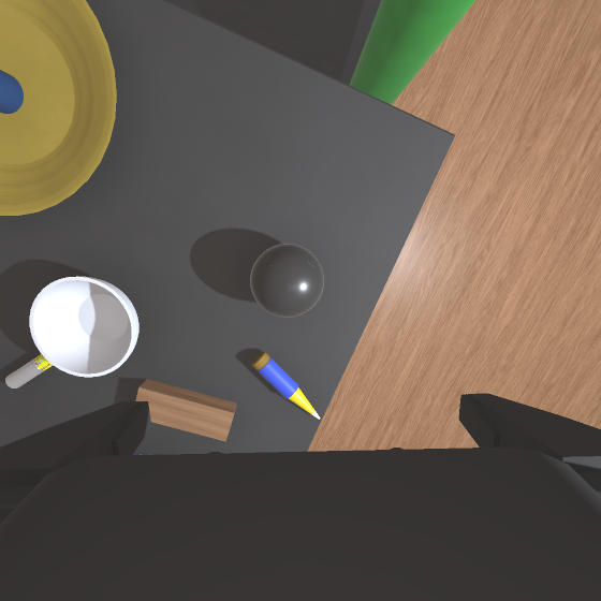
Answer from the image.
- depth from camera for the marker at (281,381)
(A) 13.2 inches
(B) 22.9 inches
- A
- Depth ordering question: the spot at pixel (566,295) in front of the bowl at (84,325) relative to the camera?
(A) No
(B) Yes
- A
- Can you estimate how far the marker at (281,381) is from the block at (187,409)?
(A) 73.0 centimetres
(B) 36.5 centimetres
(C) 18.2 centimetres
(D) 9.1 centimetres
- D
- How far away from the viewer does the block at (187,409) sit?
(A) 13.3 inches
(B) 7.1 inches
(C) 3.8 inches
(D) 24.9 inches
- A
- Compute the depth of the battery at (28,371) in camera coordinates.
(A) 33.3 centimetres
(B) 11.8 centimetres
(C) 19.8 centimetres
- A
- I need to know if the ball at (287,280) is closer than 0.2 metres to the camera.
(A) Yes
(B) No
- B
